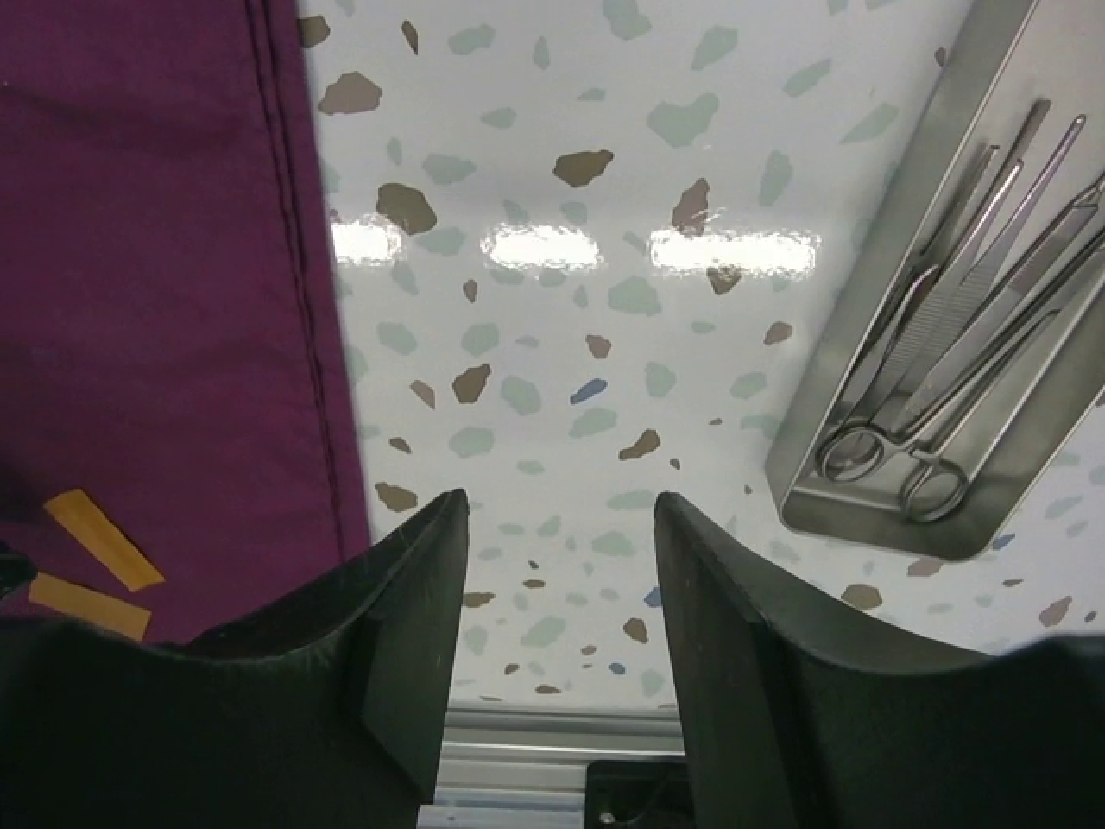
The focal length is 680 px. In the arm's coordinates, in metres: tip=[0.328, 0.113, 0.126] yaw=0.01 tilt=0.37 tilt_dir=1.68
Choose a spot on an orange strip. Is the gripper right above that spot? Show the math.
Orange strip: pixel (75, 510)
Going straight down, the gripper lands at: (575, 319)
Gap right in the image ≈ -0.227 m
Gap up in the image ≈ -0.095 m
Image right, in the arm's axes = (cos(yaw), sin(yaw)) = (cos(0.01), sin(0.01)) = (1.000, 0.010)
Image up, in the arm's axes = (-sin(yaw), cos(yaw)) = (-0.010, 1.000)
Move = gap right × image right + gap up × image up = -0.227 × (1.000, 0.010) + (-0.095) × (-0.010, 1.000) = (-0.226, -0.097) m
Goal = tip + move = (0.328, 0.113) + (-0.226, -0.097) = (0.102, 0.016) m
Distance to move = √((-0.226)² + (-0.097)²) = 0.246 m
Lined up (within 0.02 m)? 0.246 ≥ 0.02, so no
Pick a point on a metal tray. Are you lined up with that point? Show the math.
Metal tray: pixel (1054, 47)
Going straight down, the gripper lands at: (575, 319)
Gap right in the image ≈ 0.141 m
Gap up in the image ≈ 0.089 m
Image right, in the arm's axes = (cos(yaw), sin(yaw)) = (cos(0.01), sin(0.01)) = (1.000, 0.010)
Image up, in the arm's axes = (-sin(yaw), cos(yaw)) = (-0.010, 1.000)
Move = gap right × image right + gap up × image up = 0.141 × (1.000, 0.010) + 0.089 × (-0.010, 1.000) = (0.140, 0.090) m
Goal = tip + move = (0.328, 0.113) + (0.140, 0.090) = (0.468, 0.203) m
Distance to move = √(0.140² + 0.090²) = 0.166 m
Lined up (within 0.02 m)? 0.166 ≥ 0.02, so no
